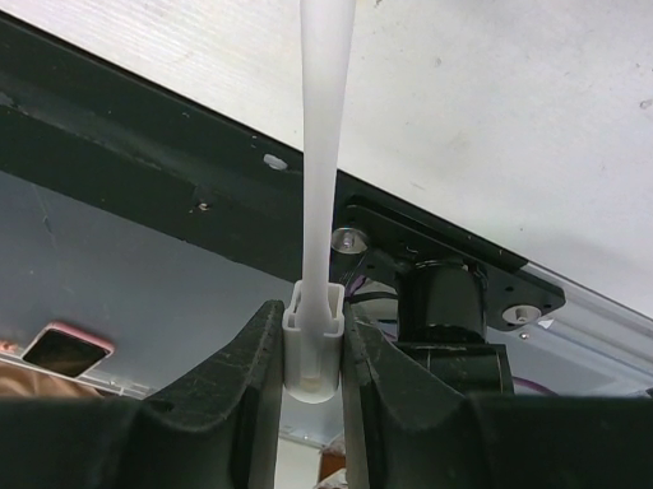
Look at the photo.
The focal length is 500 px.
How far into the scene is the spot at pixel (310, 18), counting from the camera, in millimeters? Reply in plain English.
The estimated depth of the spot at pixel (310, 18) from the camera is 84 millimeters.
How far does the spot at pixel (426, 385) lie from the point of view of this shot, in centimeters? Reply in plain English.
From the viewpoint of this photo, the spot at pixel (426, 385) is 8.3 centimeters away.
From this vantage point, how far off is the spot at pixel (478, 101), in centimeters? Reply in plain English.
The camera sees the spot at pixel (478, 101) at a depth of 26.5 centimeters.
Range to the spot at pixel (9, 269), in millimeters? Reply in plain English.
Relative to the camera, the spot at pixel (9, 269) sits at a depth of 475 millimeters.
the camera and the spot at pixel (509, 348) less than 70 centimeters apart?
yes
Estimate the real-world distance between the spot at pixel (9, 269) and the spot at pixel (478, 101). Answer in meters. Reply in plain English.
The real-world distance between the spot at pixel (9, 269) and the spot at pixel (478, 101) is approximately 0.450 meters.
